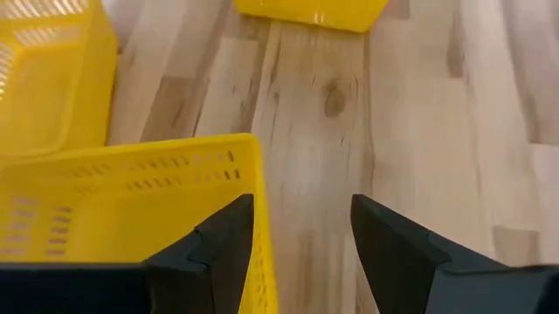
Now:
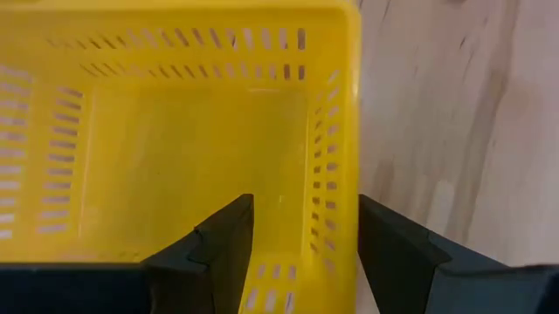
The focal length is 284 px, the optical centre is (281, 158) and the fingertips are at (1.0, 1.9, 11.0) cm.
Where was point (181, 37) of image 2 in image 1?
[151, 163]
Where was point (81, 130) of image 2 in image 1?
[71, 231]
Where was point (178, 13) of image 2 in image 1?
[150, 151]
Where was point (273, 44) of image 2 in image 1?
[214, 161]
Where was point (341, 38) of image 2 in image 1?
[255, 153]
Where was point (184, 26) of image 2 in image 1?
[154, 157]
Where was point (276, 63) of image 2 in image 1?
[218, 171]
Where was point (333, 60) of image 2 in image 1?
[253, 166]
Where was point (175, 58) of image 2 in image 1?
[146, 175]
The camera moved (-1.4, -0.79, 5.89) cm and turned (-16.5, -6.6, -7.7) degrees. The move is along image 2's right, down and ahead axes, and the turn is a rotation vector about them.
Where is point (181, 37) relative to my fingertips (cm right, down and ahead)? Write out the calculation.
In image 1: (151, 163)
Lens distortion: small
Corrected for the turn = (151, 163) rotated by (16.5, 6.6, 7.7) degrees = (190, 65)
Disparity in y = 65 - 37 = 28 px
Pixels from centre = 65 - 158 = -93 px
Depth = (focal length * move down - pixels from centre * move ahead) / disparity = (284 * (-0.79) - (-93) * 5.89) / 28 = (-224.36 - (-547.77)) / 28 = 323.41 / 28 = 11.6 cm
Right of the camera = (x - centre x) * depth / focal length = (181 - 281) * 11.6 / 284 = -4.1 cm
Down from the camera = (y - centre y) * depth / focal length = (37 - 158) * 11.6 / 284 = -4.9 cm
Offset = (right, down, depth) - fingertips = (-4.1, -4.9, 11.6) - (1.0, 1.9, 11.0) = (-5.1, -6.8, 0.6) cm
Between the fingers? no
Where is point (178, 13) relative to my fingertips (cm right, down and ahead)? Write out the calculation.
In image 1: (150, 151)
Lens distortion: small
Corrected for the turn = (150, 151) rotated by (16.5, 6.6, 7.7) degrees = (189, 53)
Disparity in y = 53 - 13 = 40 px
Pixels from centre = 53 - 158 = -105 px
Depth = (focal length * move down - pixels from centre * move ahead) / disparity = (284 * (-0.79) - (-105) * 5.89) / 40 = (-224.36 - (-618.45)) / 40 = 394.09 / 40 = 9.9 cm
Right of the camera = (x - centre x) * depth / focal length = (178 - 281) * 9.9 / 284 = -3.6 cm
Down from the camera = (y - centre y) * depth / focal length = (13 - 158) * 9.9 / 284 = -5.1 cm
Offset = (right, down, depth) - fingertips = (-3.6, -5.1, 9.9) - (1.0, 1.9, 11.0) = (-4.6, -7.0, -1.1) cm
Between the fingers? no
